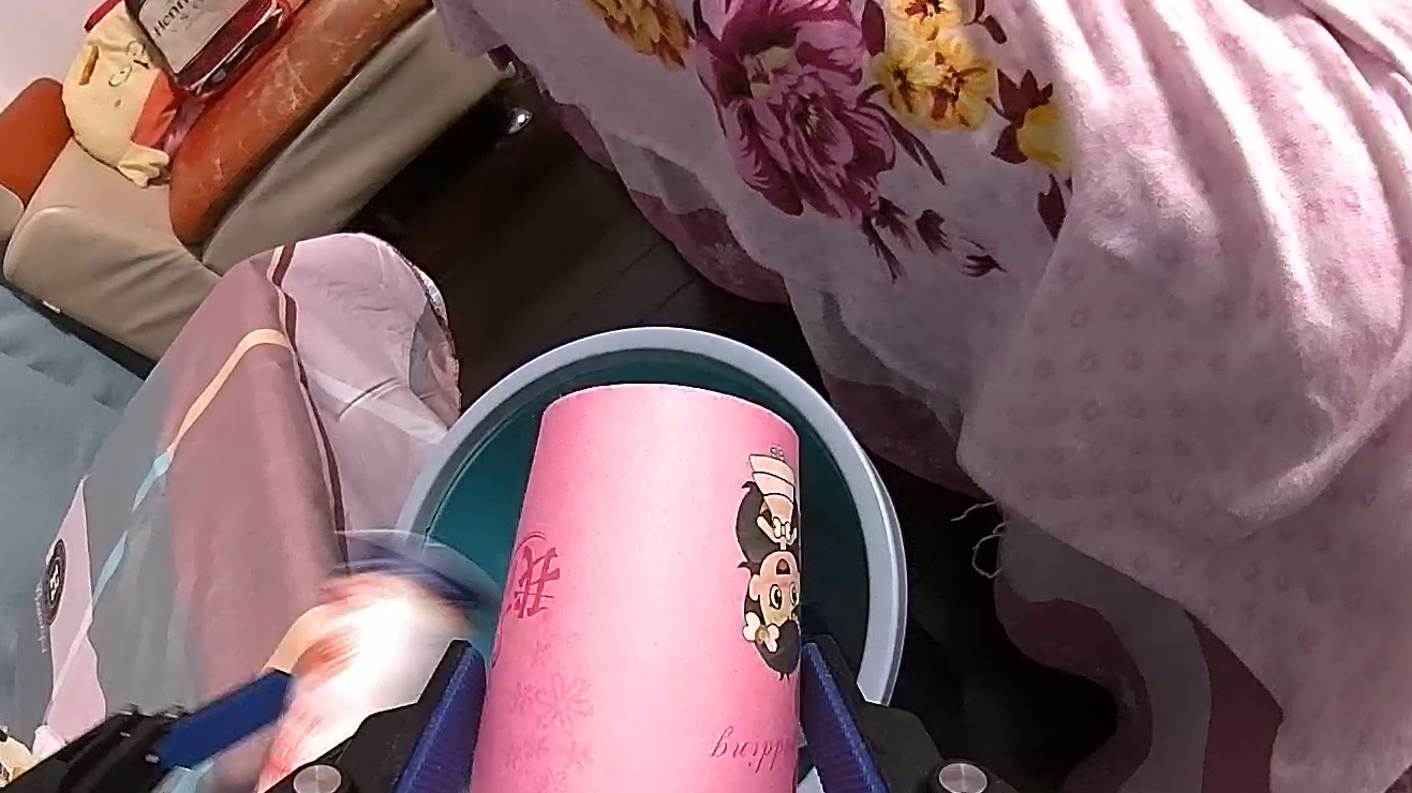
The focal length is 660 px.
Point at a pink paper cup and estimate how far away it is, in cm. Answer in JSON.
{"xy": [642, 689], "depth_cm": 9.3}
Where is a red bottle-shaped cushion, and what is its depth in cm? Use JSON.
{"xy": [202, 8], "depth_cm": 80.1}
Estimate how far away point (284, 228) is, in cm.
97.6
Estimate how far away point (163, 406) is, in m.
0.39
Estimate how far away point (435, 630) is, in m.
0.20
